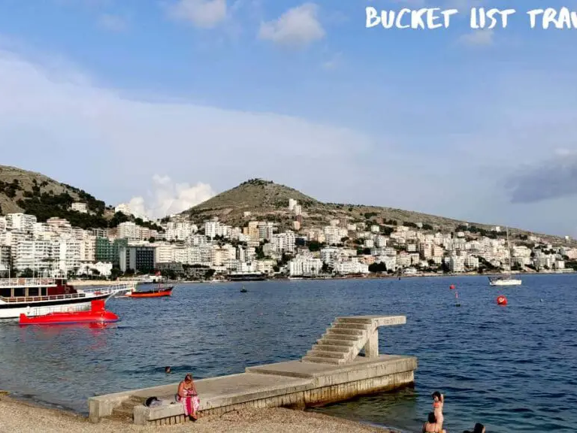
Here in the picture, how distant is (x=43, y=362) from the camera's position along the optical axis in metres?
31.8

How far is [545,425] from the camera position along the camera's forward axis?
1837 centimetres

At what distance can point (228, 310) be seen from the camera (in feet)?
259

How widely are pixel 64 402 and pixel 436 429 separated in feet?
43.8

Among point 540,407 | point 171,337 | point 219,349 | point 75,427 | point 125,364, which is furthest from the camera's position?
point 171,337

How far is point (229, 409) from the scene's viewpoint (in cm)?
1640

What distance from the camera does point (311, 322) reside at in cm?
5668

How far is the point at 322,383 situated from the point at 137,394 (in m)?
5.43

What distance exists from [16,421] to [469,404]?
44.8 feet

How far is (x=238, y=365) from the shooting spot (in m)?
30.3

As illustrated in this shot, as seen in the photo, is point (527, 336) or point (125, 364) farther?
point (527, 336)

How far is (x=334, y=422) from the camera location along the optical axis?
16.0 m

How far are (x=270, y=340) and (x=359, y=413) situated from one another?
23.6m

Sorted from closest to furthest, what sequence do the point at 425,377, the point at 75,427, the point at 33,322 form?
the point at 75,427, the point at 425,377, the point at 33,322

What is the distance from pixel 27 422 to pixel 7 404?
3728 millimetres

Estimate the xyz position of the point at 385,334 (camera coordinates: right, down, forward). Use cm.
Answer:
(666, 811, 4395)

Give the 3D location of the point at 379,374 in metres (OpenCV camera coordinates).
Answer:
(2.98, 5.16, 20.94)

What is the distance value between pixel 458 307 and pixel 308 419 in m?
62.8

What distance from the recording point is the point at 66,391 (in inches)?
932

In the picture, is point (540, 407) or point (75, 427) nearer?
point (75, 427)

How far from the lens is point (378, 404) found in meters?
19.5

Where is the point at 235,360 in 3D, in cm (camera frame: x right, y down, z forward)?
(-267, 727, 3231)

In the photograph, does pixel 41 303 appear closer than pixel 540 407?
No
